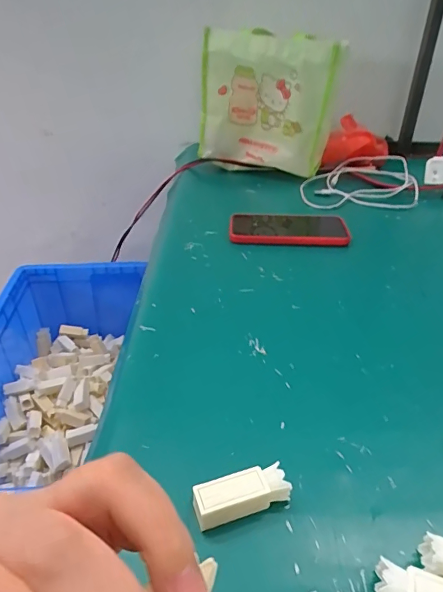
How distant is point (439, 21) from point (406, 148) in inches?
8.93

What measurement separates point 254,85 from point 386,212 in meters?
0.308

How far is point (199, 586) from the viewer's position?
0.116 metres

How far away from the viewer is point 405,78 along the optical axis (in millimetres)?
870

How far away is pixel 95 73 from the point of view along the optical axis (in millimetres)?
550

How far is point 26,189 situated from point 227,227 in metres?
0.574

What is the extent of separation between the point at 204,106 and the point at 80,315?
522 mm

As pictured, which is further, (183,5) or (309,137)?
(309,137)

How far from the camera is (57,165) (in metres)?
0.895

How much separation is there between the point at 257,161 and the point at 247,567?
69.3cm

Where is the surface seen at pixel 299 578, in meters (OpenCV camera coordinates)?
(0.045, 0.163, 0.246)

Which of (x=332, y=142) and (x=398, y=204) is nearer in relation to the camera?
(x=398, y=204)

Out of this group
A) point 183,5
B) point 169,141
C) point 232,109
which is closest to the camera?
point 183,5

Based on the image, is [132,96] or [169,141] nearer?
[132,96]

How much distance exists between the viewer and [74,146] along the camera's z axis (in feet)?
2.696

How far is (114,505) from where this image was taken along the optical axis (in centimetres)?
12.0

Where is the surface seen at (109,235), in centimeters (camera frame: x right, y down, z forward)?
(-31.8, -17.1, 120.5)

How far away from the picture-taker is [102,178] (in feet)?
3.212

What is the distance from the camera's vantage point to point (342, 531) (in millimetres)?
268

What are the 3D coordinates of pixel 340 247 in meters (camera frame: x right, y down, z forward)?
(0.161, -0.065, 0.577)

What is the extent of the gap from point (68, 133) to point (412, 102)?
0.666 m

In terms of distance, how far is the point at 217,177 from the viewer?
0.830 metres

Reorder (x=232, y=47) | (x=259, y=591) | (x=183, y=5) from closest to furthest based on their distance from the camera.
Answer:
1. (x=259, y=591)
2. (x=183, y=5)
3. (x=232, y=47)
